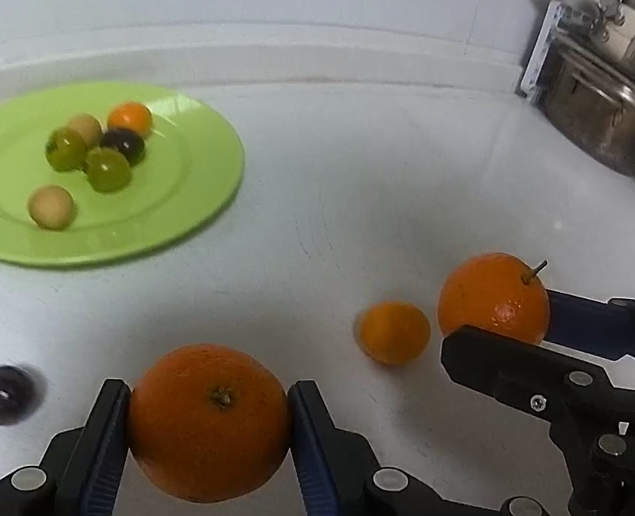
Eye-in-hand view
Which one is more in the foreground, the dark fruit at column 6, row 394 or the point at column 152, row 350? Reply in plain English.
Comparing how far the dark fruit at column 6, row 394 and the point at column 152, row 350 are from the camera, the nearer is the dark fruit at column 6, row 394.
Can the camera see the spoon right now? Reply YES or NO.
NO
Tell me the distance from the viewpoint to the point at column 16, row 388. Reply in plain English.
The scene depth at the point at column 16, row 388 is 0.155 m.
